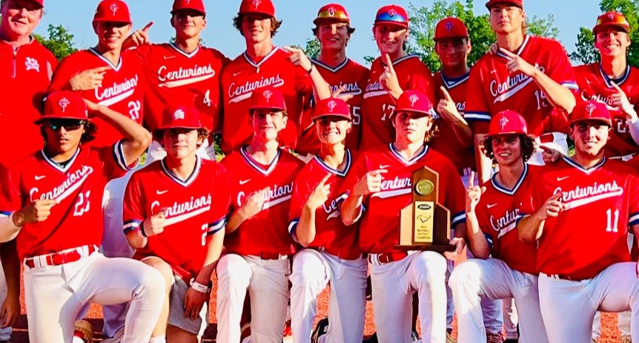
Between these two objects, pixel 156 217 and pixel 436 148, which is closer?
pixel 156 217

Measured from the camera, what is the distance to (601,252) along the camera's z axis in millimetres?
5705

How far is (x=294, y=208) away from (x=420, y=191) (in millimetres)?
846

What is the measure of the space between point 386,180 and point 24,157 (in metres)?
2.24

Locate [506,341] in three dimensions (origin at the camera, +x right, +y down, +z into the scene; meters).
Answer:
(1.31, 1.19, 6.76)

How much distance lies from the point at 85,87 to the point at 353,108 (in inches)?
75.1

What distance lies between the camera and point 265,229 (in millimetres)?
6325

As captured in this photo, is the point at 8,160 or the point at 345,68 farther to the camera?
the point at 345,68

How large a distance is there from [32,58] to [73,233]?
4.39 ft

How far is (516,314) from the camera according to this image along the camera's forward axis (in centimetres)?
679

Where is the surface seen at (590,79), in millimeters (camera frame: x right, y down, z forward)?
(1866, -636, 6618)

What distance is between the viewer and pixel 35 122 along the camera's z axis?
20.8 ft

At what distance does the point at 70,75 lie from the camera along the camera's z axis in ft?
21.6

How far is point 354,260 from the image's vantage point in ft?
20.7

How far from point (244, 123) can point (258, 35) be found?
0.67 m

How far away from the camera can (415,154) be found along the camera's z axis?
6.29 metres

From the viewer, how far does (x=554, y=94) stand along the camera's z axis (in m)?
6.21

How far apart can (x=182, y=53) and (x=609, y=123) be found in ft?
9.97

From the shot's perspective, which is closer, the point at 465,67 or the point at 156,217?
the point at 156,217

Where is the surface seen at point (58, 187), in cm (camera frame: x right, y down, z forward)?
(-149, 9, 582)

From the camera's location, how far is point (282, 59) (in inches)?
282
